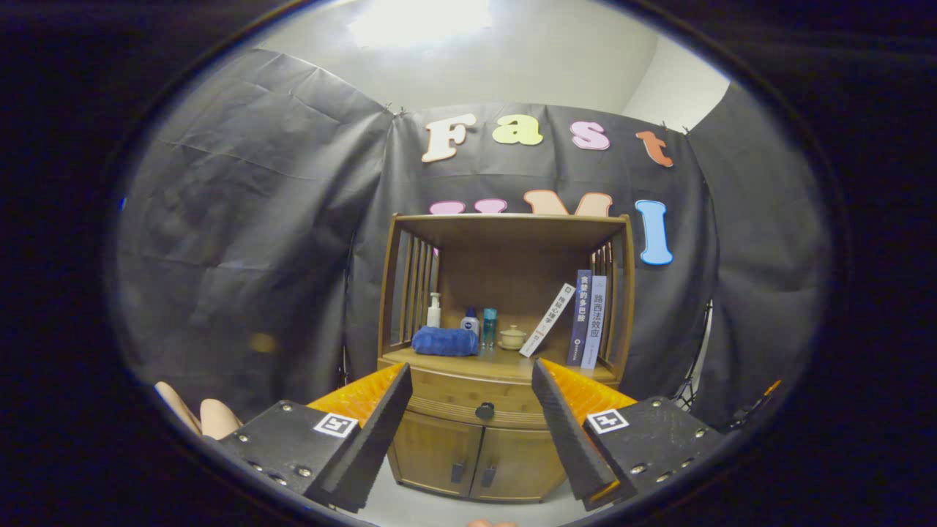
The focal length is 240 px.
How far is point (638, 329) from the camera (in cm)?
71.9
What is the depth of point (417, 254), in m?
0.693
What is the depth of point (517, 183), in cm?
90.5
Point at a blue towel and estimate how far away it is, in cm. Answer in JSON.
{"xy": [454, 342], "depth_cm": 58.4}
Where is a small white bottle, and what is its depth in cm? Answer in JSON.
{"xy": [434, 313], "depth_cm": 74.5}
